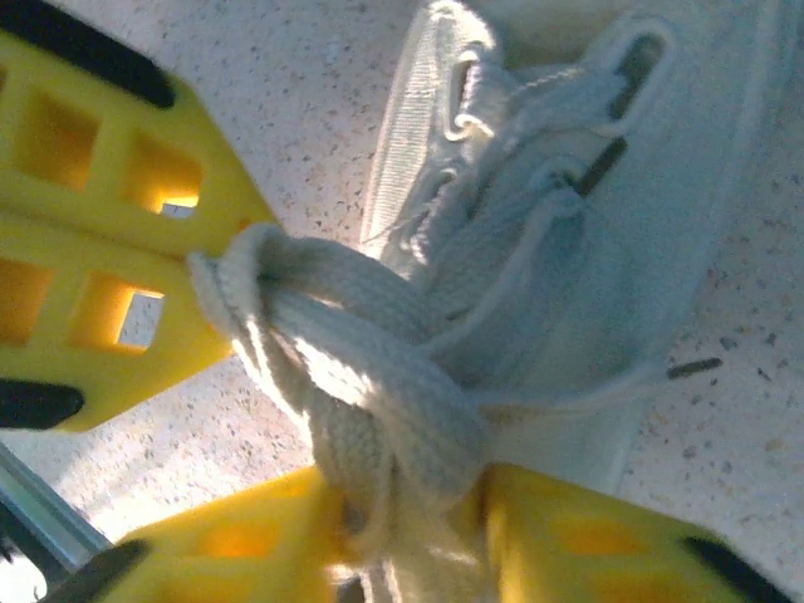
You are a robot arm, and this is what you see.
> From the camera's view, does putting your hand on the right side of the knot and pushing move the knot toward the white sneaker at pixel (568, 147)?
no
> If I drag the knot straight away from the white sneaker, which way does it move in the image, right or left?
left
